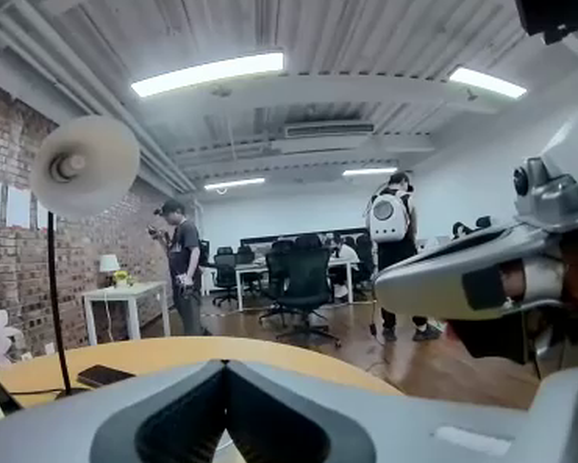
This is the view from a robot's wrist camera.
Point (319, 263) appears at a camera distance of 268 centimeters.
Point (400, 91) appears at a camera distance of 267 centimeters.
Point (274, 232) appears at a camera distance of 496 centimeters.
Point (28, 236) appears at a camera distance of 100 centimeters.
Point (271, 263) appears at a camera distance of 285 centimeters.
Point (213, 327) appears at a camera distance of 294 centimeters.
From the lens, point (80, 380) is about 32 centimeters away.
